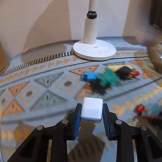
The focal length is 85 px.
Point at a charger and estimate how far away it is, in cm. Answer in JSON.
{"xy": [92, 110], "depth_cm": 9.8}
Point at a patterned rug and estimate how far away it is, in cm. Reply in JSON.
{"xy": [40, 88], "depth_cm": 17.1}
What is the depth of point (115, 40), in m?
0.377
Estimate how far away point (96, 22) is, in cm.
23.7
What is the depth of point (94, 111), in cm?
9.8
